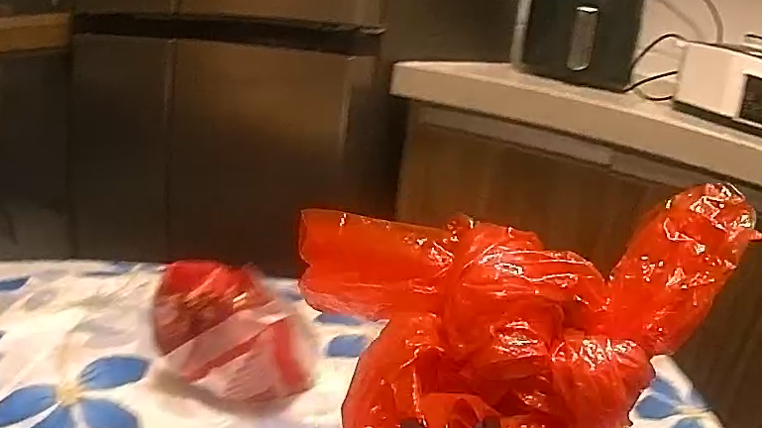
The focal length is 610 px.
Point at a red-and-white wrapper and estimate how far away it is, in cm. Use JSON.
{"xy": [220, 326], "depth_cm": 30.7}
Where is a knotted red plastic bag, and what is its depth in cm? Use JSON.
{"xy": [517, 330], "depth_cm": 12.8}
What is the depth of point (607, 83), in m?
1.068
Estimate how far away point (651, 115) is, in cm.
79.1
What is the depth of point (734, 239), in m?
0.141
